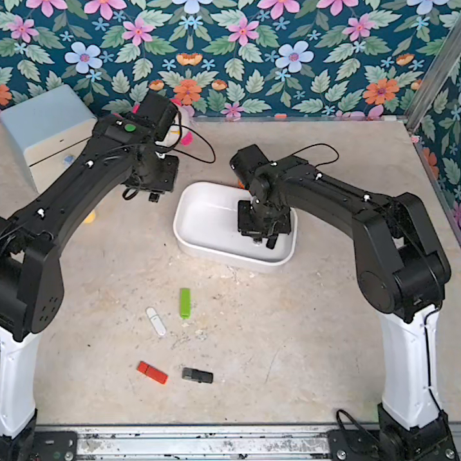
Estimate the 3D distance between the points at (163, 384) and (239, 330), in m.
0.171
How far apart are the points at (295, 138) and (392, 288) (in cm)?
67.9
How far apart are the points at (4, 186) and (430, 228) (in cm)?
88.5
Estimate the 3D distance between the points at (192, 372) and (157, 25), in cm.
72.0
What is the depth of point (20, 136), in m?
0.997
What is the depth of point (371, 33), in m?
1.078
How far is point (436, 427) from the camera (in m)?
0.650
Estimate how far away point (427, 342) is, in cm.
59.9
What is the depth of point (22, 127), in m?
1.013
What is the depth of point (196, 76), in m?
1.170
